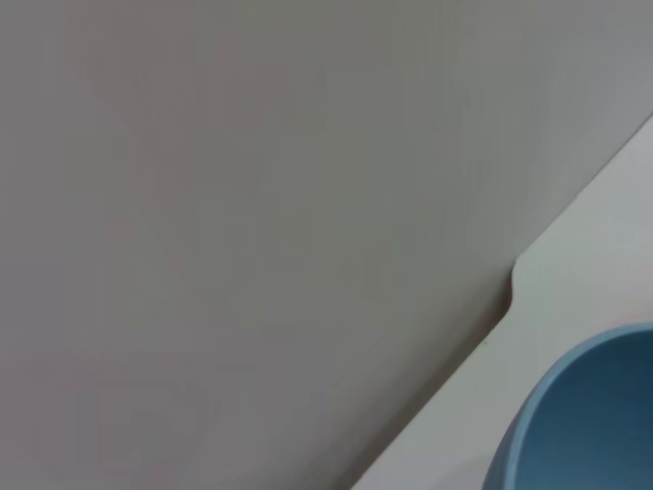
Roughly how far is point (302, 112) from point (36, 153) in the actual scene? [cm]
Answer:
About 11.5 centimeters
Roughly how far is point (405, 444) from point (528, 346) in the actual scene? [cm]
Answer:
About 11.0 centimeters
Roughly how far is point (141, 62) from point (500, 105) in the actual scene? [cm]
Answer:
About 25.1 centimeters
